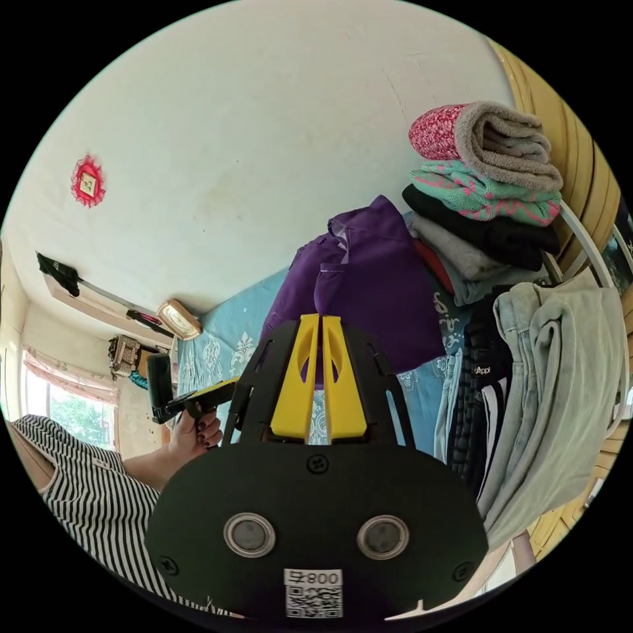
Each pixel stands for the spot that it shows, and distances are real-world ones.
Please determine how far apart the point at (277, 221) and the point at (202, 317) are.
93.7 cm
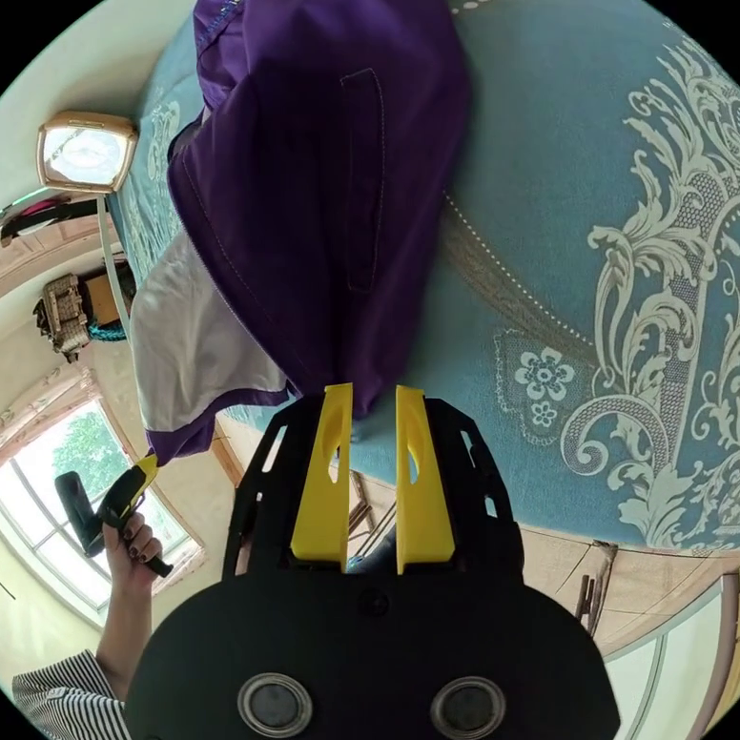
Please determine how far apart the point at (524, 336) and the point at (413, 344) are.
8.0 cm
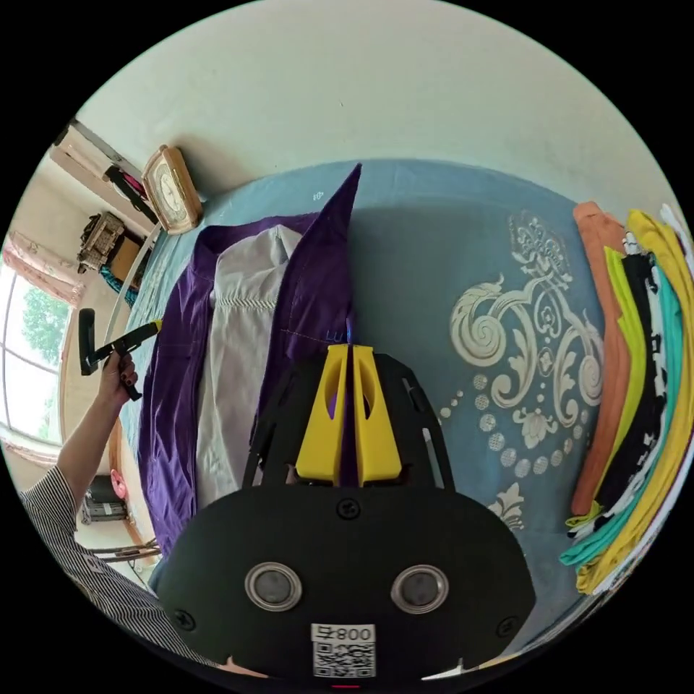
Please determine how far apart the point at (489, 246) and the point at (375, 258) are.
14.1 cm
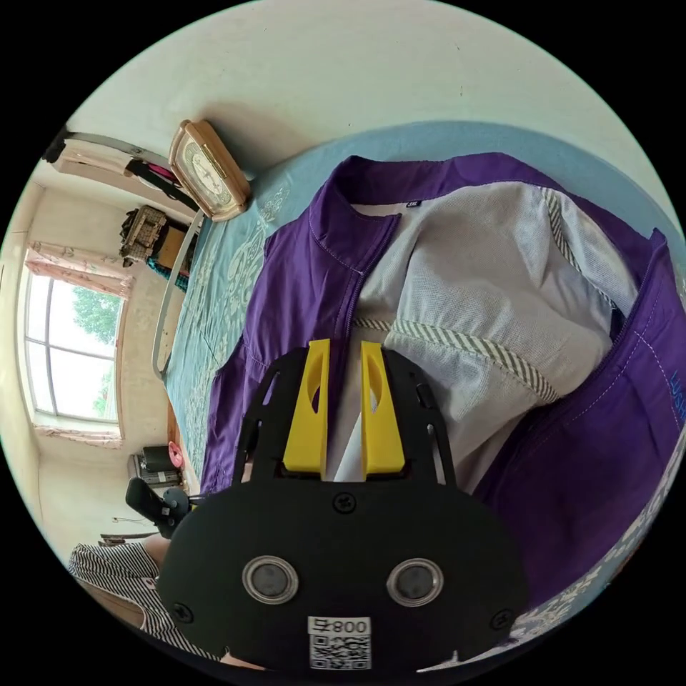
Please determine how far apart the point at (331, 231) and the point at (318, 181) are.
18.9 cm
